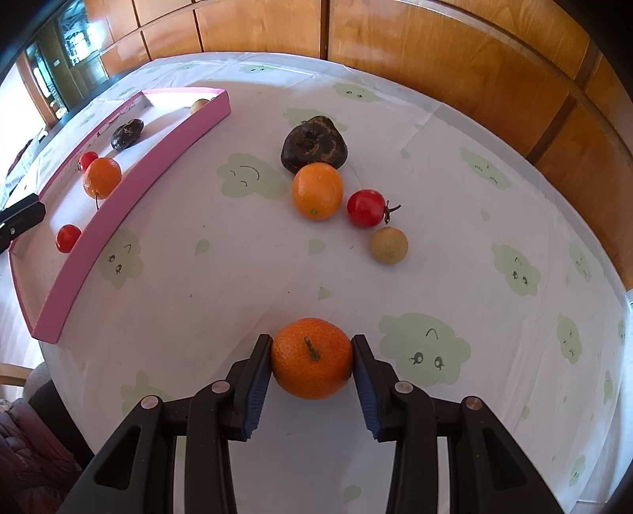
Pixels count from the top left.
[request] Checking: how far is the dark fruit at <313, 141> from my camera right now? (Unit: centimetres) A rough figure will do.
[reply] 16cm.
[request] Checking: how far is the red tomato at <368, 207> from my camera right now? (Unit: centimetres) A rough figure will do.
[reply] 15cm.
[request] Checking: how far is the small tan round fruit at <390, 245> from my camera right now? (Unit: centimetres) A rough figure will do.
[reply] 14cm.
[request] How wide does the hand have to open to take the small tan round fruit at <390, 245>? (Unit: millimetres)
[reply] 23mm.
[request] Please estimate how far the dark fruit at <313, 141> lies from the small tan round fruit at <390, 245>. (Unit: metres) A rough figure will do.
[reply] 0.09m.
